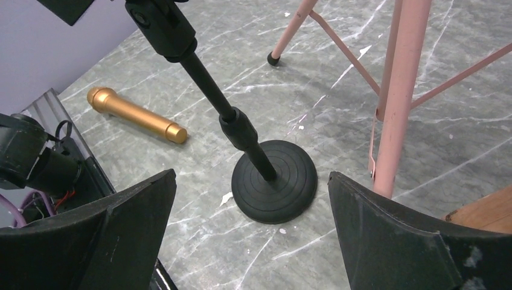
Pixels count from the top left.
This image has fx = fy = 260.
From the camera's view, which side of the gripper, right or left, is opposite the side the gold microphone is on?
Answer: Right
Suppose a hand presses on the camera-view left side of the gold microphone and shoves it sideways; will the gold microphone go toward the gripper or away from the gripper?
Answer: Toward the gripper
